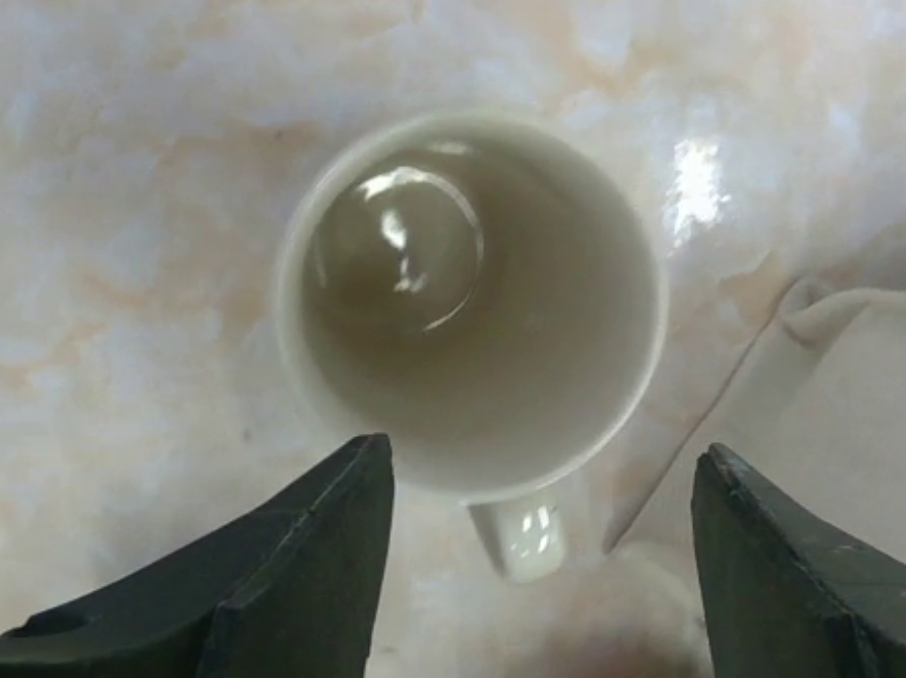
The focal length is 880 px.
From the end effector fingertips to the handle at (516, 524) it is 8.7 cm.
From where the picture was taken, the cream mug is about 33.5 cm away.
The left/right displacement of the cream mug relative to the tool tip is 2.6 cm left.
